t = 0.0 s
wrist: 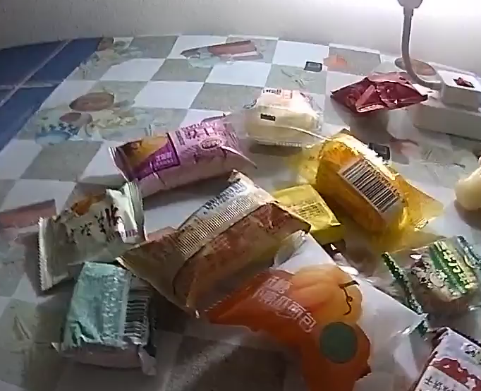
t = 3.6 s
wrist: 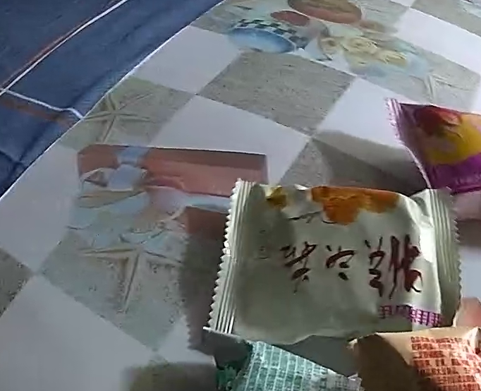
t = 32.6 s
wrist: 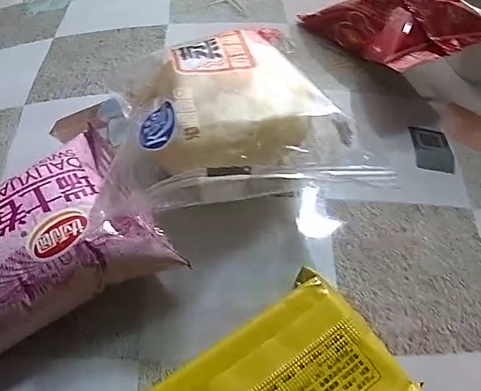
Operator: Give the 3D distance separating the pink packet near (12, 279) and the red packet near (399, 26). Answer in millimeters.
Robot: roughly 182 millimeters
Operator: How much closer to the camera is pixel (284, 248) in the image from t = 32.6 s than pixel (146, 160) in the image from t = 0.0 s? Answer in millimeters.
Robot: 178 millimeters
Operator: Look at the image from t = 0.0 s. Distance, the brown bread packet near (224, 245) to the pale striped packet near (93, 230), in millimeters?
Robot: roughly 102 millimeters
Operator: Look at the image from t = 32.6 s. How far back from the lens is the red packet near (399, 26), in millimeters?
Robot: roughly 177 millimeters
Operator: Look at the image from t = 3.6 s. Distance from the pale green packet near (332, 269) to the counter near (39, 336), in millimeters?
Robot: roughly 114 millimeters
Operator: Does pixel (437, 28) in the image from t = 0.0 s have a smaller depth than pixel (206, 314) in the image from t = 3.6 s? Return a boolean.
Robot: false
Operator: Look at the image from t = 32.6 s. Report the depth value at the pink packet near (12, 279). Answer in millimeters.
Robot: roughly 107 millimeters
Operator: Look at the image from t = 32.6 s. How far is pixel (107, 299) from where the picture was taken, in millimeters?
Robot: roughly 139 millimeters
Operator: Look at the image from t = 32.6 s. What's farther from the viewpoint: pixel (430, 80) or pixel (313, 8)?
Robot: pixel (313, 8)
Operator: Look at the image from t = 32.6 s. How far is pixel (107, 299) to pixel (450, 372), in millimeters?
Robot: roughly 121 millimeters
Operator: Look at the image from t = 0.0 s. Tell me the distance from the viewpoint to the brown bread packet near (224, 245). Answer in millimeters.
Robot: roughly 248 millimeters
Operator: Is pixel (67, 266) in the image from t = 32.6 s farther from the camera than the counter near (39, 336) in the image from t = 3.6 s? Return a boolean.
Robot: false
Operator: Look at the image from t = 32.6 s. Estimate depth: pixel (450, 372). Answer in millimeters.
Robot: roughly 128 millimeters
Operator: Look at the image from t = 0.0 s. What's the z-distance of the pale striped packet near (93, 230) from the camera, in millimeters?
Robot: roughly 290 millimeters
